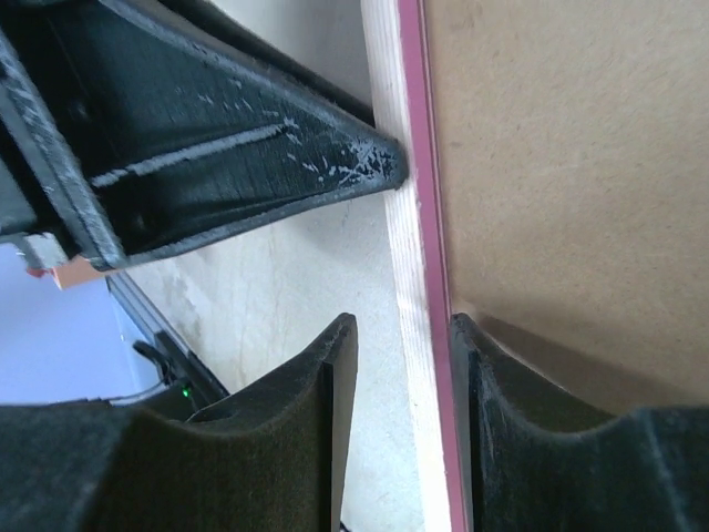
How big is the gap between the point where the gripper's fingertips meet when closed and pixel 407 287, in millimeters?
18

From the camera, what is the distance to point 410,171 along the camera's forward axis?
0.146m

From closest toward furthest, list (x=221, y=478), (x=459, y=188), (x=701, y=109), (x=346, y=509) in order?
(x=221, y=478), (x=701, y=109), (x=459, y=188), (x=346, y=509)

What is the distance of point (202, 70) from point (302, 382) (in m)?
0.083

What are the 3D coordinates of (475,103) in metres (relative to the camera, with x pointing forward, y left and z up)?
(0.131, -0.034, 0.045)

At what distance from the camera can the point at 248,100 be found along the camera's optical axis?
12.7cm

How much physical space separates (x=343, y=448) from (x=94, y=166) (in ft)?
0.302

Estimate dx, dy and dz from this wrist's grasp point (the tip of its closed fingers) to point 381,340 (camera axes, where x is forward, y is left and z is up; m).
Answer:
(0.068, 0.003, -0.016)

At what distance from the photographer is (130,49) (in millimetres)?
122

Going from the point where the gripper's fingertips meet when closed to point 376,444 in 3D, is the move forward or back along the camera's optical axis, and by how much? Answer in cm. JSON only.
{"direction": "forward", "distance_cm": 10.2}

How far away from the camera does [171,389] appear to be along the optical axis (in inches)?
18.01

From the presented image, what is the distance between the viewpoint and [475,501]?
89mm

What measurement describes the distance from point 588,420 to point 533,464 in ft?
0.077

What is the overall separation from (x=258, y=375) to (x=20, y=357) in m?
0.462

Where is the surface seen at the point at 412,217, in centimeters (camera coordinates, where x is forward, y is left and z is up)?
(15.0, -1.8, 1.5)

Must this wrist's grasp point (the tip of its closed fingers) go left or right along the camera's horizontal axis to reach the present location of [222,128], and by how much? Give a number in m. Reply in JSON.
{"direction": "left", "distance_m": 0.049}

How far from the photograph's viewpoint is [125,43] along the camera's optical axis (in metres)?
0.121

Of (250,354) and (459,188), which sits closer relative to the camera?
(459,188)

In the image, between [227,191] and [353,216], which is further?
[353,216]

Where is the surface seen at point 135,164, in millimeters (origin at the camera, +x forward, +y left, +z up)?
(130, 56, 26)

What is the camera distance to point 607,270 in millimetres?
114

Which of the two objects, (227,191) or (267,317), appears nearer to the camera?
(227,191)

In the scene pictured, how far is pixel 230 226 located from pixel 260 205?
0.40 inches

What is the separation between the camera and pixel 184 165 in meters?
0.135

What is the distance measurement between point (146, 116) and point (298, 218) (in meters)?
0.116

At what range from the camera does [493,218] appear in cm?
13.7

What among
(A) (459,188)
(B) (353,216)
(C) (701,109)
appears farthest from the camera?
(B) (353,216)
